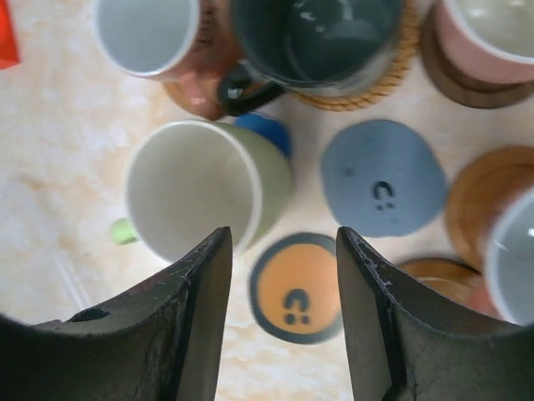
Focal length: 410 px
### Is the bright blue scalloped coaster seen at 384,179 inside the sphere of radius 110 mm centered on the gripper fingertips? Yes or no?
No

### From the camera's view, to reach the brown wooden coaster seen at 469,91, which way must the bright blue scalloped coaster seen at 384,179 travel horizontally?
Right

### Picture-wise, is the brown wooden coaster seen at 469,91 up or down from the bright blue scalloped coaster seen at 384,179?
Up

